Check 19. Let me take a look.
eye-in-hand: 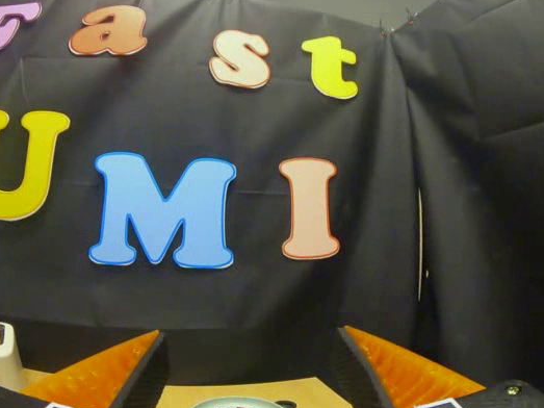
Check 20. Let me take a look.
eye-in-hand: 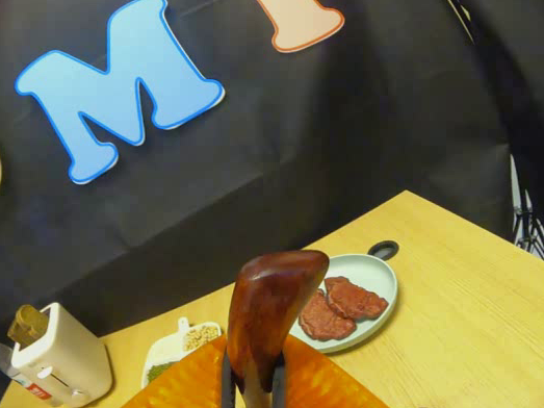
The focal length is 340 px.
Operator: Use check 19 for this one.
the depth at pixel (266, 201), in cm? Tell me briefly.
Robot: It's about 90.7 cm away.
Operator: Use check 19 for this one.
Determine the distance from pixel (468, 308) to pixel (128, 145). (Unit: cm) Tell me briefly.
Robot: My estimate is 104.6 cm.
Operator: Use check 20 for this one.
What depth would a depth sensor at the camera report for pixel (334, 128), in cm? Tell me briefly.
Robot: About 60.7 cm from the camera.
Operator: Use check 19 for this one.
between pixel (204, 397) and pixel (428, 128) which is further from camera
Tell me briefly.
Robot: Probably pixel (428, 128).
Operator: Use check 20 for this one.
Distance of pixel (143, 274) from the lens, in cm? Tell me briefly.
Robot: Its depth is about 64.5 cm.
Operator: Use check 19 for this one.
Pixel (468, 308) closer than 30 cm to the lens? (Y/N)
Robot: N
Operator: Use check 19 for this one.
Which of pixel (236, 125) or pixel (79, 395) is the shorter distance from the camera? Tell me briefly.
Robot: Should be pixel (79, 395).
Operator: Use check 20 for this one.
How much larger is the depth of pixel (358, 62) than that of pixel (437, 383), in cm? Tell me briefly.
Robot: Around 31.7 cm deeper.
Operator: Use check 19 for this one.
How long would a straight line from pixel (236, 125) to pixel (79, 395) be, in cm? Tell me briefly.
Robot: Estimated: 91.5 cm.
